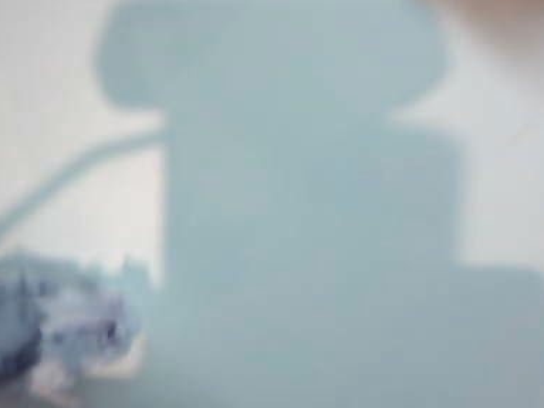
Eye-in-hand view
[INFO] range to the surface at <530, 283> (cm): 16.8
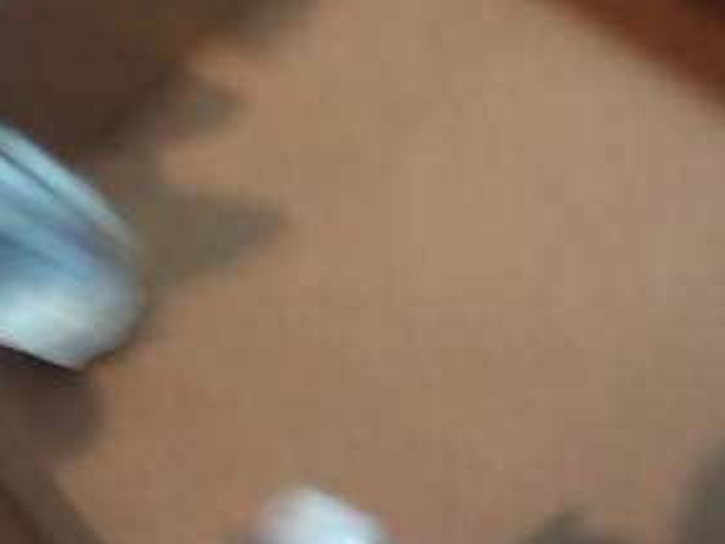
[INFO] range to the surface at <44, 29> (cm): 25.6
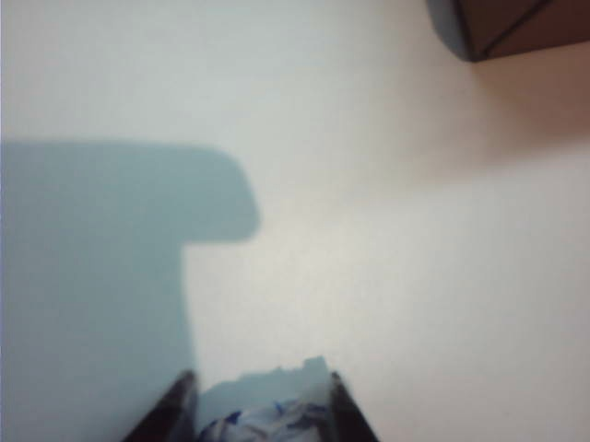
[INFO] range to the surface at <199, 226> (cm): 11.0
